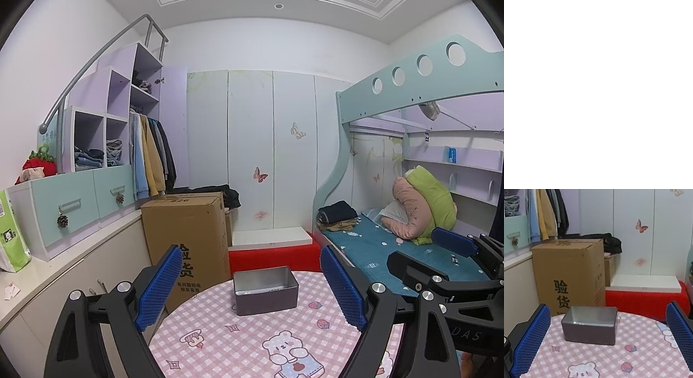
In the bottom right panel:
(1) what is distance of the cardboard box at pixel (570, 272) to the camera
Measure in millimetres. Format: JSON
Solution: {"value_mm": 1111}
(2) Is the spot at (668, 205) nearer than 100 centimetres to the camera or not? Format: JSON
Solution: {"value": false}
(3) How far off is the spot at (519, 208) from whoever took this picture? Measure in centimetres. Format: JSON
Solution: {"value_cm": 117.0}
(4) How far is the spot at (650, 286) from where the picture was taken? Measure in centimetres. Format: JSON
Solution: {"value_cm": 148.2}
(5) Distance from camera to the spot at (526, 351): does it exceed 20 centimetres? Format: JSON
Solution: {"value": false}
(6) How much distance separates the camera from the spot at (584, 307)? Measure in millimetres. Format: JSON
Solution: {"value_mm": 519}
